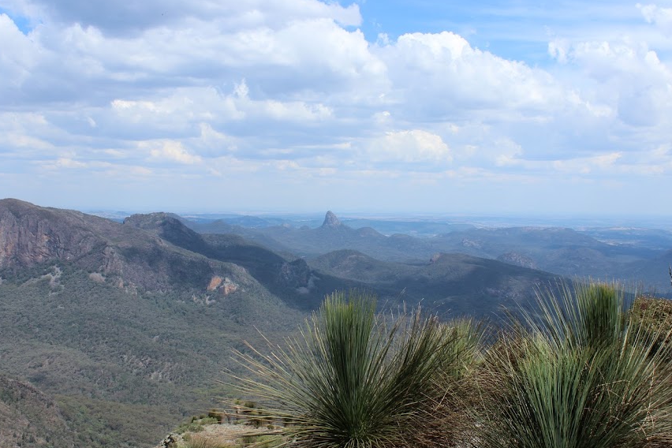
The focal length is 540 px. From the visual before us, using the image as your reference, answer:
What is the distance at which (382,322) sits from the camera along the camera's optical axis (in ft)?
21.0

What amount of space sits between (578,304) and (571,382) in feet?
8.81

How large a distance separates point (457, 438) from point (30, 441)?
161 ft

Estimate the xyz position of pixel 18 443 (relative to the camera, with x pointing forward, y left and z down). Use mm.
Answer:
(42073, 25368, 17596)

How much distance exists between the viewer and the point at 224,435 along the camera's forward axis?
8744 millimetres

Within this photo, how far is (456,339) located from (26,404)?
55458 mm

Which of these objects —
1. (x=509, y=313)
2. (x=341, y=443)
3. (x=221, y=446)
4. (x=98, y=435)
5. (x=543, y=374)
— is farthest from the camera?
(x=98, y=435)

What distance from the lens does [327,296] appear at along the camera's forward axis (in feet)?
20.0

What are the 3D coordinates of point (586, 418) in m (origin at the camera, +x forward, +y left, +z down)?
(4.62, -2.12, 1.66)

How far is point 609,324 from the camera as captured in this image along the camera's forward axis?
6.84 meters

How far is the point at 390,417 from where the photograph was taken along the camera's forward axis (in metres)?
5.69

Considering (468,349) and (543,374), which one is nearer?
(543,374)

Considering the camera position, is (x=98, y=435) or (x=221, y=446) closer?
(x=221, y=446)

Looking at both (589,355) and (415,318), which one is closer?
(589,355)

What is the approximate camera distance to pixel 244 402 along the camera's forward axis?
11.4m

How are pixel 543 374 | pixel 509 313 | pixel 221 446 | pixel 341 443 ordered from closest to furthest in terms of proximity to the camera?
pixel 543 374, pixel 341 443, pixel 509 313, pixel 221 446

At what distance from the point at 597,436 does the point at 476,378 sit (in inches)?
54.0

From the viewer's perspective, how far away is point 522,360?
513 centimetres

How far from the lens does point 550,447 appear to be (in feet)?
14.7

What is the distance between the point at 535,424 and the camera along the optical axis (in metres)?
4.67

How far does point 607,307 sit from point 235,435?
5041mm

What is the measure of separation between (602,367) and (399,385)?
198 cm

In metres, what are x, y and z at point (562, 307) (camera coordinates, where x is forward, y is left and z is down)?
(7.81, -3.25, 1.20)
